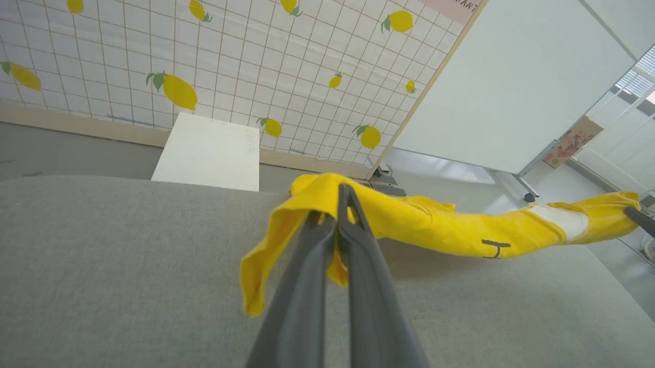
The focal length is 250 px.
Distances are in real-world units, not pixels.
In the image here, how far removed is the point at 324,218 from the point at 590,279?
2.152ft

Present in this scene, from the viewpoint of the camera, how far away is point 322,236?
80mm

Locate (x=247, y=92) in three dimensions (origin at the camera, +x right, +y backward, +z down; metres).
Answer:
(-0.212, -0.673, -0.224)

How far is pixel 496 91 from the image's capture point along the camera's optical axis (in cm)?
106.1

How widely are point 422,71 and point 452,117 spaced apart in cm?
48.7

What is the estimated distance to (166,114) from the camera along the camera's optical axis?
0.674 metres

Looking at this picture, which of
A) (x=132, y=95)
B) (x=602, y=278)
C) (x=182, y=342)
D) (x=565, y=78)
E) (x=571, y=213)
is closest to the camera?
(x=182, y=342)

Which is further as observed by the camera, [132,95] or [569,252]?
[132,95]

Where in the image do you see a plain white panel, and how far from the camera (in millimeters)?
[511, 87], 1064 millimeters

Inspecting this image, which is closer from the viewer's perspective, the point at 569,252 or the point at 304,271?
the point at 304,271

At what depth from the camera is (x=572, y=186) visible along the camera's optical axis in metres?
2.104

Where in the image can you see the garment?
(435, 225)

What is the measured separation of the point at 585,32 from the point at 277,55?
1242 mm

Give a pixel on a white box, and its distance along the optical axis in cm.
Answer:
(207, 154), 61.1 cm

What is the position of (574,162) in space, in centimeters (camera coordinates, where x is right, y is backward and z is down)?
(265.9, -256.0, -12.7)

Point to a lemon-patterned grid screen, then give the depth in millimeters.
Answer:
(205,62), 599 millimeters

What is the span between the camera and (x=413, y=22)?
0.628m

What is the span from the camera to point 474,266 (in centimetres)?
34.8

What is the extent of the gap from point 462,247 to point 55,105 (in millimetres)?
921

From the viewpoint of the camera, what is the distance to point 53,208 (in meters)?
0.214

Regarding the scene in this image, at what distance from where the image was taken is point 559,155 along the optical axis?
2251 mm
